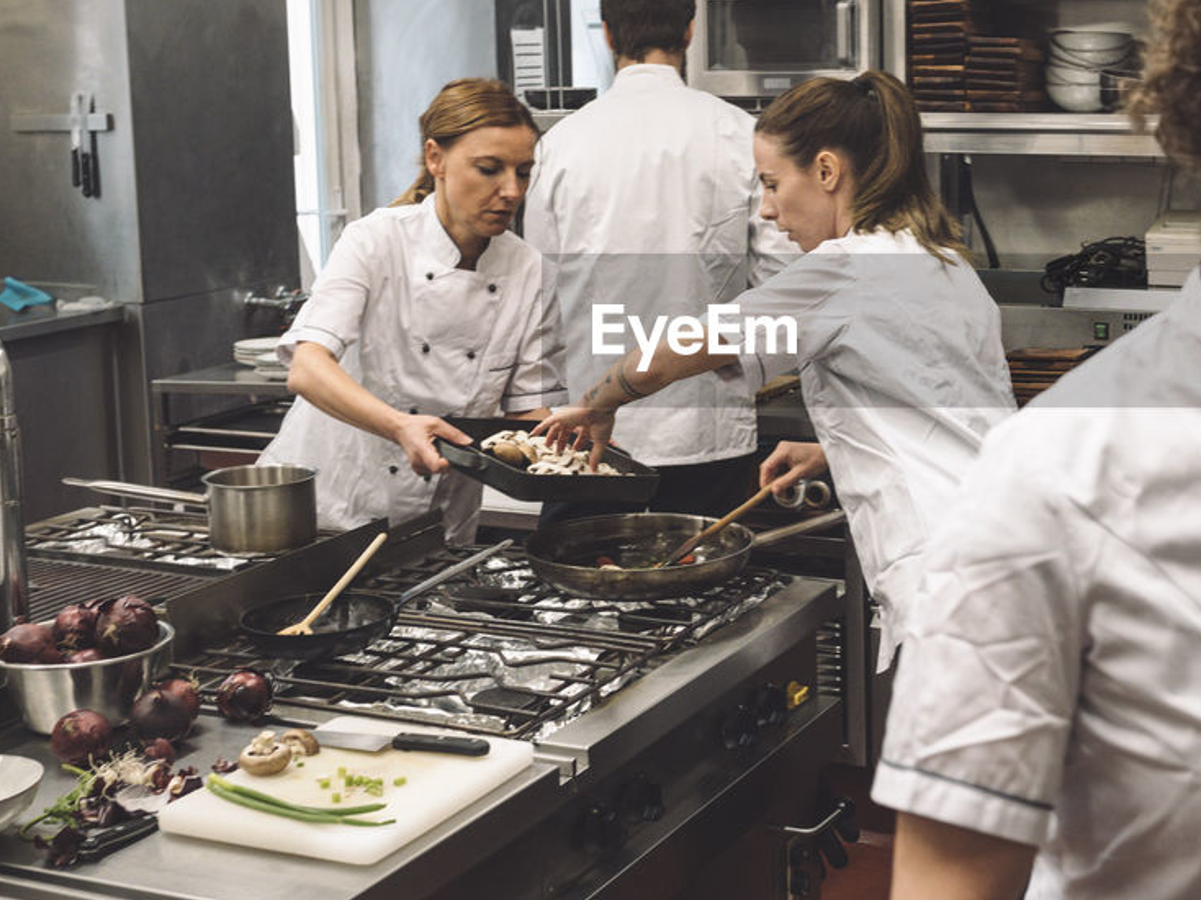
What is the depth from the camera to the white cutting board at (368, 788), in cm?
190.4
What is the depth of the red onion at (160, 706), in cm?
207.2
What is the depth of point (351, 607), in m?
2.482
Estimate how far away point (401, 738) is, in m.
2.049
